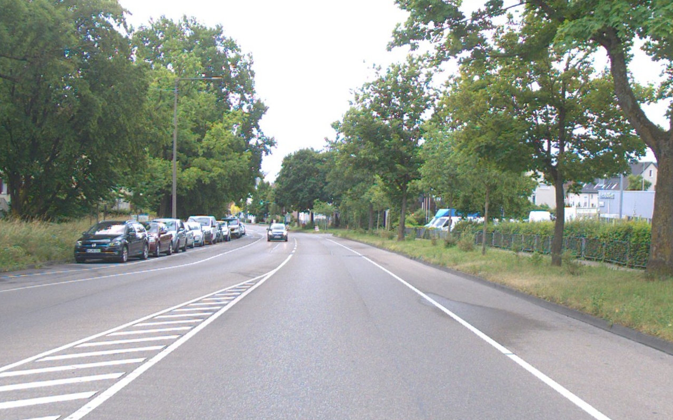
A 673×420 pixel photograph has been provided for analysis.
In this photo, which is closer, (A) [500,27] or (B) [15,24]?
(A) [500,27]

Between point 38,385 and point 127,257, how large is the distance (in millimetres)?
23562

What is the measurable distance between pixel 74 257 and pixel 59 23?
8171 mm

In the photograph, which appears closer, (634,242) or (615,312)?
(615,312)

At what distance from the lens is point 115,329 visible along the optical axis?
12514 millimetres

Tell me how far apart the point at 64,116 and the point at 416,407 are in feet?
125

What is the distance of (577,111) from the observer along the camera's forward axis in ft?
79.7

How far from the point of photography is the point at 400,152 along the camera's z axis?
2227 inches

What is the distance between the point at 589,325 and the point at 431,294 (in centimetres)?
586

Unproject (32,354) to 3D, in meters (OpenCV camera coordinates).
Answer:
(-3.60, 1.64, 10.20)

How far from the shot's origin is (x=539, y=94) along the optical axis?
2410 cm

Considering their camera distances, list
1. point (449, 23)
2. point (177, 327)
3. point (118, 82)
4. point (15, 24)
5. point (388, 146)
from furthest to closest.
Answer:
point (388, 146) → point (118, 82) → point (15, 24) → point (449, 23) → point (177, 327)

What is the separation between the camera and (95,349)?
10.5 m

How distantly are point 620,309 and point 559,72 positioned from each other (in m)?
15.0

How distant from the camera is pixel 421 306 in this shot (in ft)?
53.0

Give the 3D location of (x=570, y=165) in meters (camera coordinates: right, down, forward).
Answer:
(6.36, -1.16, 23.13)

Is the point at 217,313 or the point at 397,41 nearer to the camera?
the point at 217,313

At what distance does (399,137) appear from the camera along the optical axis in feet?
177

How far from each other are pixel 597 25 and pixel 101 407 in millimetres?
8902

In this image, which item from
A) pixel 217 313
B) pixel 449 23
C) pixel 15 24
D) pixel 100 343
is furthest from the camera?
pixel 15 24

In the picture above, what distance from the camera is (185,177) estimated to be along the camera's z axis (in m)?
74.1

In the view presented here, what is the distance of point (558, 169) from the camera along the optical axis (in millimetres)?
25108

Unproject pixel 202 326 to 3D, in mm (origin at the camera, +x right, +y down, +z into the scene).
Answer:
(-1989, 1647, 12696)
